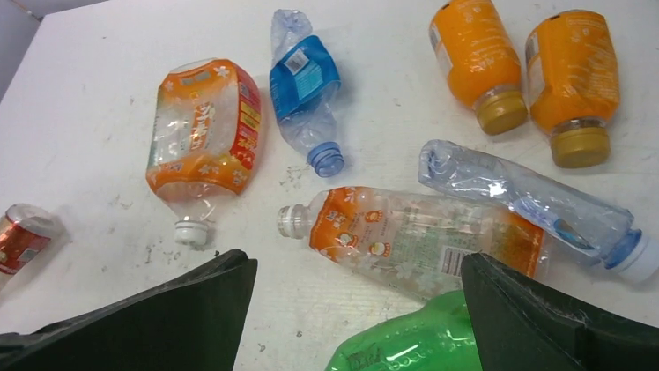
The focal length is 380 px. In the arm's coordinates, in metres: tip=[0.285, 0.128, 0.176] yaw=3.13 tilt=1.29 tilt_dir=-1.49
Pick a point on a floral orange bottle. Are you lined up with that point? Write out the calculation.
Floral orange bottle: pixel (477, 57)
Spot straight below the gripper: (418, 307)
Offset right in the picture ≈ 0.063 m
Offset up in the picture ≈ 0.197 m
Picture right, in the arm's axes = (cos(yaw), sin(yaw)) = (cos(3.13), sin(3.13)) = (-1.000, 0.012)
Picture up, in the arm's axes = (-sin(yaw), cos(yaw)) = (-0.012, -1.000)
Move = offset right × picture right + offset up × picture up = 0.063 × (-1.000, 0.012) + 0.197 × (-0.012, -1.000) = (-0.065, -0.196) m
Goal = tip + move = (0.285, 0.128) + (-0.065, -0.196) = (0.220, -0.068) m
Length of the move = √((-0.065)² + (-0.196)²) = 0.206 m
Lined up (within 0.02 m)? 0.206 ≥ 0.02, so no
